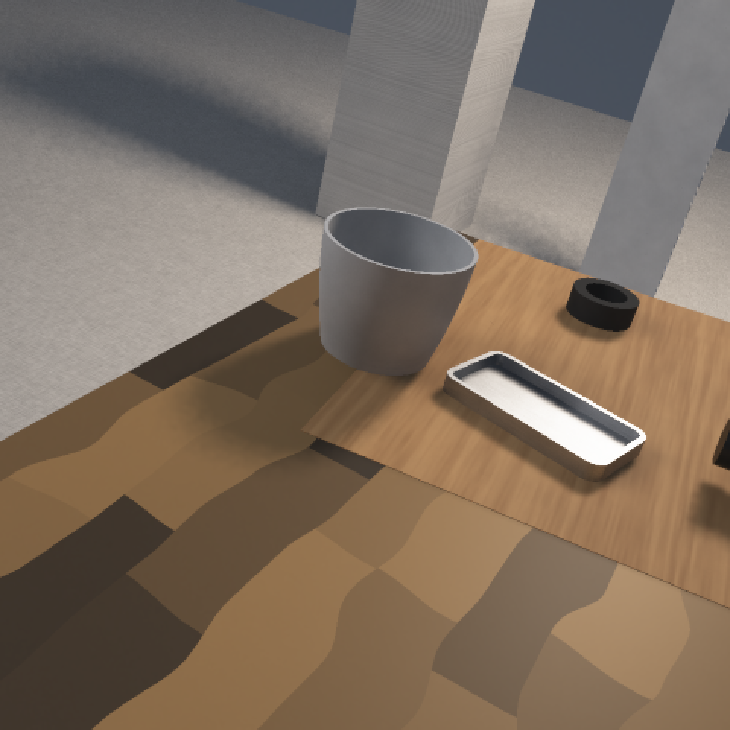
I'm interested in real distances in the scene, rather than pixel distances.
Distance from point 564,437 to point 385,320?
12.5cm
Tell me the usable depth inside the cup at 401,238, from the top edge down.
7.3cm
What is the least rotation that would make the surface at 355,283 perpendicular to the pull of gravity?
84 degrees
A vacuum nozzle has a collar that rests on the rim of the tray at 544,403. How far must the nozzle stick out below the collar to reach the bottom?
0.8cm
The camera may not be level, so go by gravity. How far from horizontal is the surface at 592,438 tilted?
0 degrees
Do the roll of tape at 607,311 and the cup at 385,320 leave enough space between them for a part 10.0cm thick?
yes
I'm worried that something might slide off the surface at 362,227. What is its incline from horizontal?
85 degrees
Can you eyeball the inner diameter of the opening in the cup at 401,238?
9.1cm
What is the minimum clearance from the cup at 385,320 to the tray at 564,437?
1.6cm
